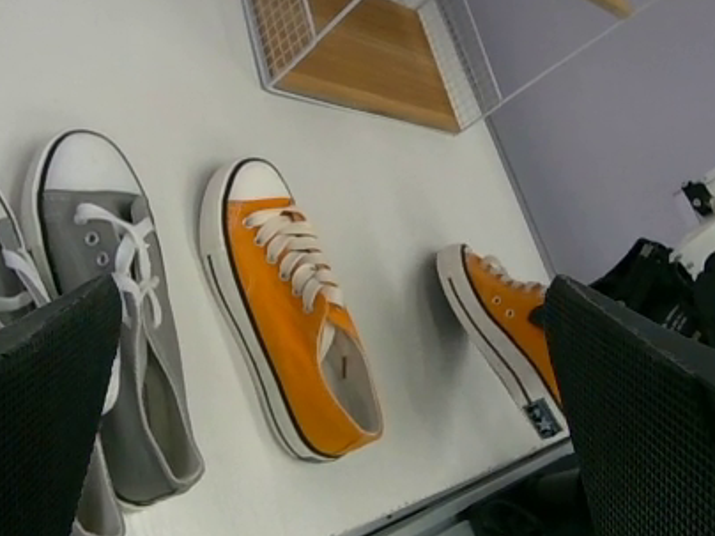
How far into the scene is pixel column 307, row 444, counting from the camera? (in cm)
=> 50.6
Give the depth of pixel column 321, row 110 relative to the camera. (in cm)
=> 71.4
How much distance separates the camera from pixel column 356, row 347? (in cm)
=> 52.5
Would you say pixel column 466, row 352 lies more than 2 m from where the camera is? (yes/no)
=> No
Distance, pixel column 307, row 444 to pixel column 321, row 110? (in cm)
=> 35.7
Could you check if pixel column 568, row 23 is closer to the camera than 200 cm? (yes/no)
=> Yes
